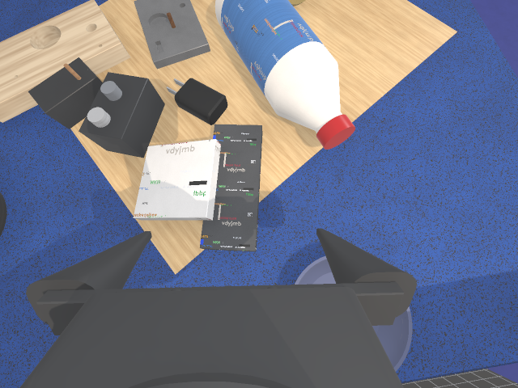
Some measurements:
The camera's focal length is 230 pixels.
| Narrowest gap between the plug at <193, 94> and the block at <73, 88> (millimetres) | 66 |
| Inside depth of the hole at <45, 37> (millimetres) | 15 |
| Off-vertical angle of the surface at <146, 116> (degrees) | 0 |
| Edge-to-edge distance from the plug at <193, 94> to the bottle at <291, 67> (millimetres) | 33 |
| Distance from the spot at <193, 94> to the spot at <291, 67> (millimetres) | 106 |
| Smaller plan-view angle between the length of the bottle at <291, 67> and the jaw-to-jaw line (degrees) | 64 |
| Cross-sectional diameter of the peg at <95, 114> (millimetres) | 15 |
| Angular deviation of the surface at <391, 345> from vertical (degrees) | 35 |
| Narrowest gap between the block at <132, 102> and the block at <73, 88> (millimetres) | 19 |
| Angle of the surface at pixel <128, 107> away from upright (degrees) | 90 |
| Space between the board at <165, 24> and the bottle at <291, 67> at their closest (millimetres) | 22 |
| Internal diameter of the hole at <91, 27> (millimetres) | 13 |
